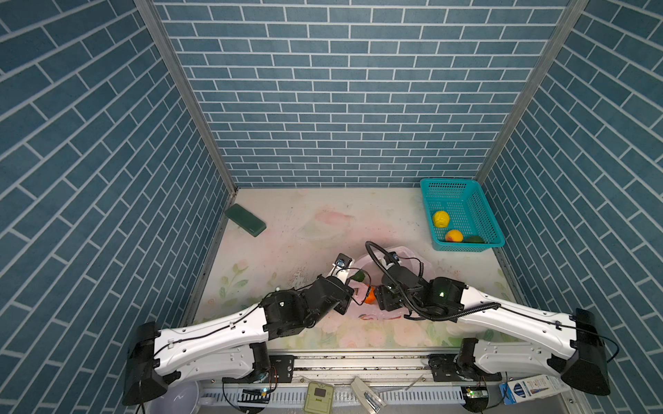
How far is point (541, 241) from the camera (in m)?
0.86
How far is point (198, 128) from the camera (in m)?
0.99
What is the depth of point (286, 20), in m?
0.75
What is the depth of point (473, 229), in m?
1.08
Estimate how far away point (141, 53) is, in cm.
72.3
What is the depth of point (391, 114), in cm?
98.2
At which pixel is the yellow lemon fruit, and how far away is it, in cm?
(441, 218), 105.5 cm
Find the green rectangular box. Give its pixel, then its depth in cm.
(253, 225), 110.1 cm
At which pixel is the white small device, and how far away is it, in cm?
(370, 399), 68.8 cm
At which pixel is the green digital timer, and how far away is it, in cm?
(319, 397), 69.1 cm
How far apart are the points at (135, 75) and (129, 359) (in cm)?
70.7
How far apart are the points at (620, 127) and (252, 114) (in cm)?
109.7
